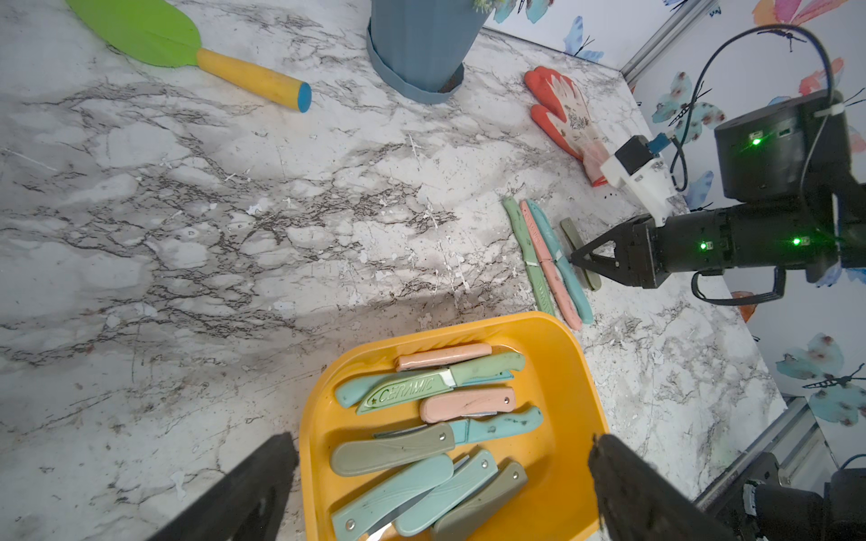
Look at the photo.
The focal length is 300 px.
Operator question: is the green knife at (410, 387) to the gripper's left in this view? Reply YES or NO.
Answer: YES
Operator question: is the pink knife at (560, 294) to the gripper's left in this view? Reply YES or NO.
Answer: NO
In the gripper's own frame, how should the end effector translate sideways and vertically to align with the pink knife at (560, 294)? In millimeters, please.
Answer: 155 mm to the right; 103 mm down
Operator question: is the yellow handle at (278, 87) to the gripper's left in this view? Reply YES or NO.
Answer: YES
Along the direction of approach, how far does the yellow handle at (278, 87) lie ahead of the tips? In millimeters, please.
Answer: 272 mm
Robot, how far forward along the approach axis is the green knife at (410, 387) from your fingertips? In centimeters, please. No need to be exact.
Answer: 13 cm
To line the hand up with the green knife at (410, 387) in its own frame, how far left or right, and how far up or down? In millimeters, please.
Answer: 23 mm to the left; 109 mm down
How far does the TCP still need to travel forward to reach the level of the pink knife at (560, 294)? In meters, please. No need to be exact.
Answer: 0.27 m
